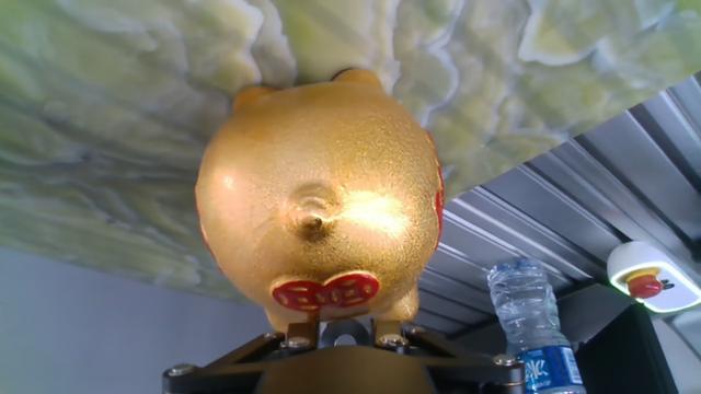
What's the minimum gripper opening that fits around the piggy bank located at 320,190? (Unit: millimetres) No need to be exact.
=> 120 mm or so.
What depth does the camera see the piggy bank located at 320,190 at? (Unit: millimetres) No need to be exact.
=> That's 208 mm.
